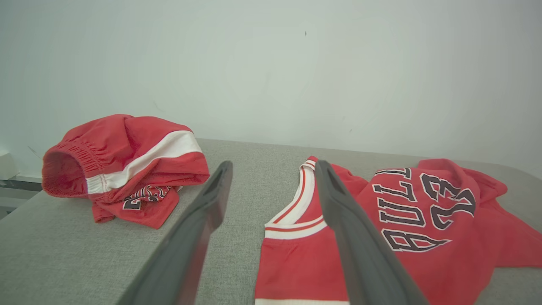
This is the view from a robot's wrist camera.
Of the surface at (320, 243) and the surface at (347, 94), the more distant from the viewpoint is the surface at (347, 94).
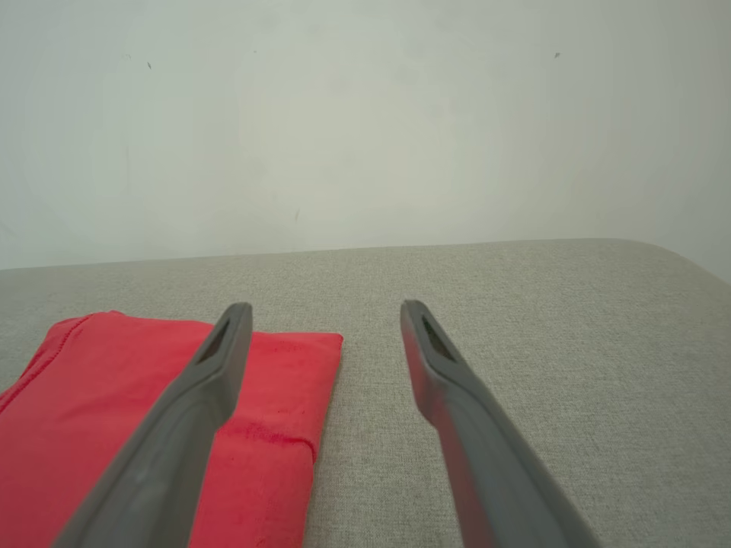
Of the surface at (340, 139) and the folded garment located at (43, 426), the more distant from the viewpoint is the surface at (340, 139).
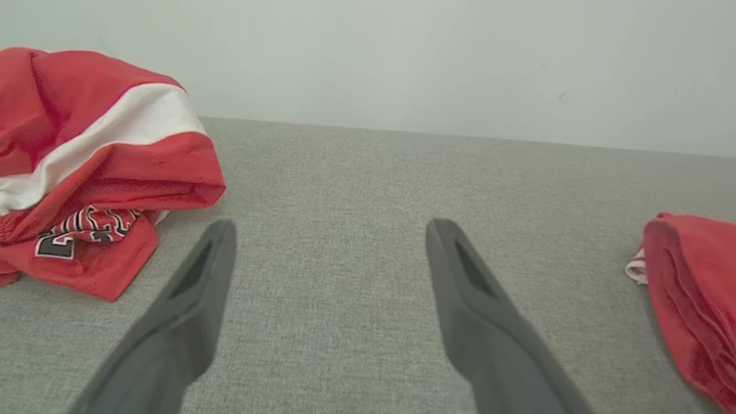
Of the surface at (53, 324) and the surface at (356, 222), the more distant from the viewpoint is the surface at (356, 222).
